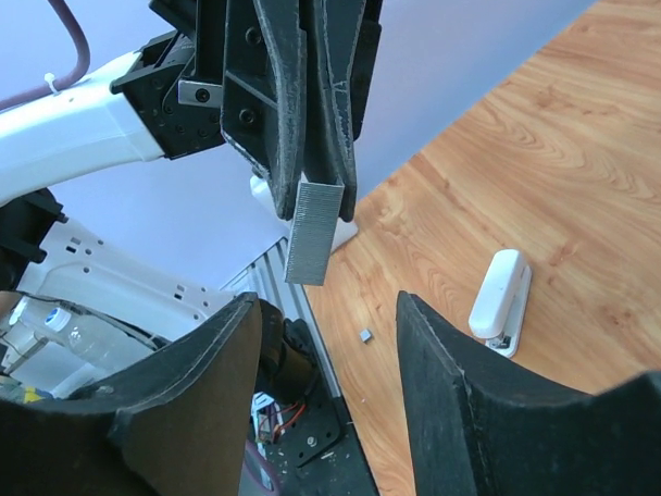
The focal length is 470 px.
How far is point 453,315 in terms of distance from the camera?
20.33 inches

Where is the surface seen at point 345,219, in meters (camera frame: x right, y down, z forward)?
(0.004, -0.009, 0.138)

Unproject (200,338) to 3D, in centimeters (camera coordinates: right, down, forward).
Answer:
(-2.8, 2.0, 10.2)

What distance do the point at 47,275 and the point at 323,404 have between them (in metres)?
0.32

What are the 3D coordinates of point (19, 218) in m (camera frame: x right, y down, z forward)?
(-0.261, -0.025, 0.385)

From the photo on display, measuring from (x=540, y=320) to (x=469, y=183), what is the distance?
23.5cm

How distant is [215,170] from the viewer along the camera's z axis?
0.74m

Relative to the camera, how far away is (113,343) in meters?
0.71

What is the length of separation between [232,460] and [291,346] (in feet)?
1.59

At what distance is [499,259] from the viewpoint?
0.47m

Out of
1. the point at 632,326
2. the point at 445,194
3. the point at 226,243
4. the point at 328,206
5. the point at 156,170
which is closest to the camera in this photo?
the point at 328,206

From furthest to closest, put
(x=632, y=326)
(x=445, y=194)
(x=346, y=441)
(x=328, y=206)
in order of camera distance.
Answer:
(x=445, y=194), (x=346, y=441), (x=632, y=326), (x=328, y=206)

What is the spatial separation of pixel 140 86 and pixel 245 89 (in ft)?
0.41

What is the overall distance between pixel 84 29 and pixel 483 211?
0.56m

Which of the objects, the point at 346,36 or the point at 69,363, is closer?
the point at 346,36

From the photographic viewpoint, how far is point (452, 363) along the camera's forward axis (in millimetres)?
86

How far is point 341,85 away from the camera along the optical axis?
14.1 cm

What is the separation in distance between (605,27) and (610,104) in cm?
16.5

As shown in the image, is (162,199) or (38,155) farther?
(162,199)

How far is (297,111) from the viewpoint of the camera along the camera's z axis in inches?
5.31

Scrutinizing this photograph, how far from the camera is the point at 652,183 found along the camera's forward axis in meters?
0.46

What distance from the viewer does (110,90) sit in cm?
27.7

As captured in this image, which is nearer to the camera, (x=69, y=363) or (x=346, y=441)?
(x=346, y=441)
